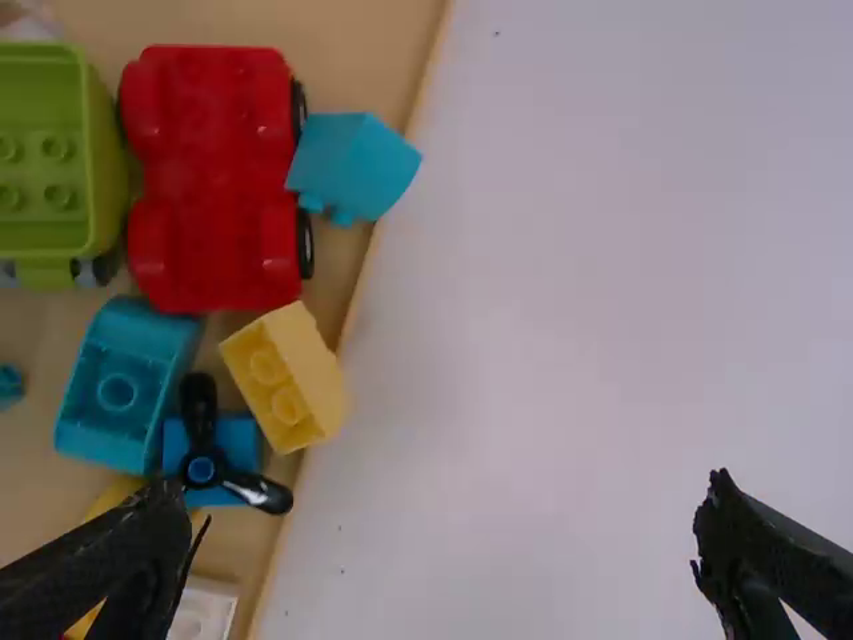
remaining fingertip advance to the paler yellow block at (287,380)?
3.5 in
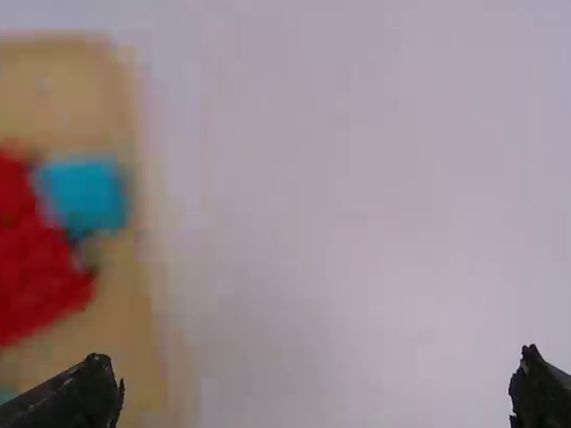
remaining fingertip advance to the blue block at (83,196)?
5.0 in
